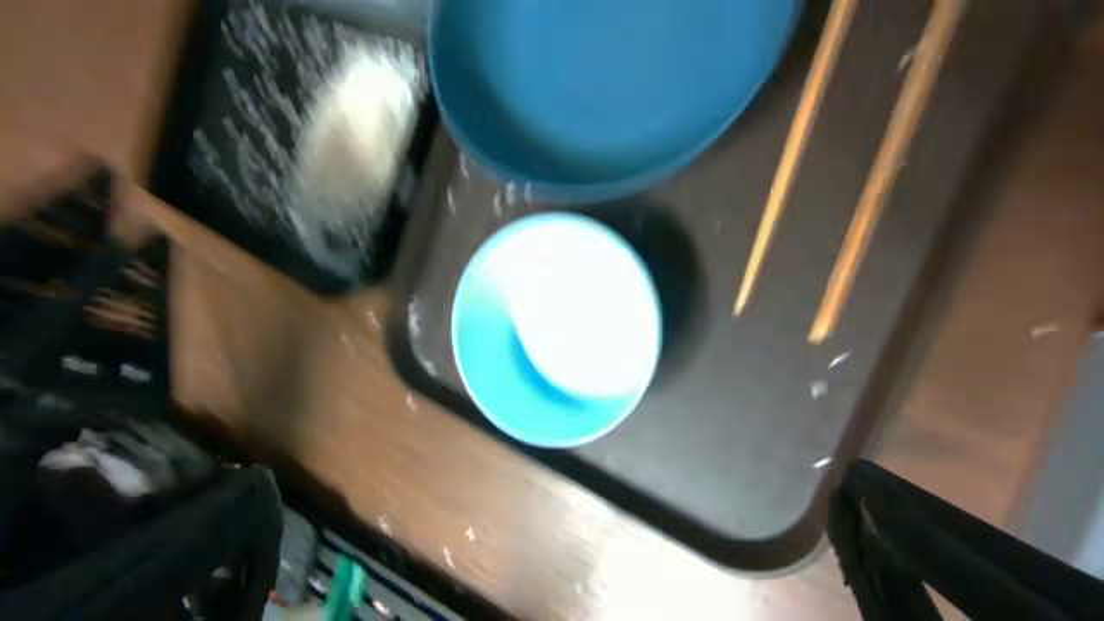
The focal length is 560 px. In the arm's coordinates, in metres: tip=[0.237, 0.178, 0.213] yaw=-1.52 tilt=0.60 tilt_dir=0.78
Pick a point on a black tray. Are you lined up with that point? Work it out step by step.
Black tray: pixel (761, 407)
Going straight down, the gripper lands at: (721, 375)
Error right in the image ≈ 0.020 m
Error up in the image ≈ -0.015 m
Image right, in the arm's axes = (cos(yaw), sin(yaw)) = (cos(-1.52), sin(-1.52)) = (0.051, -0.999)
Image up, in the arm's axes = (-sin(yaw), cos(yaw)) = (0.999, 0.051)
Move = error right × image right + error up × image up = 0.020 × (0.051, -0.999) + (-0.015) × (0.999, 0.051) = (-0.014, -0.021) m
New position = tip + move = (0.237, 0.178) + (-0.014, -0.021) = (0.223, 0.157) m
Length of the move = √((-0.014)² + (-0.021)²) = 0.025 m
Lined up (within 0.02 m)? 0.025 ≥ 0.02, so no
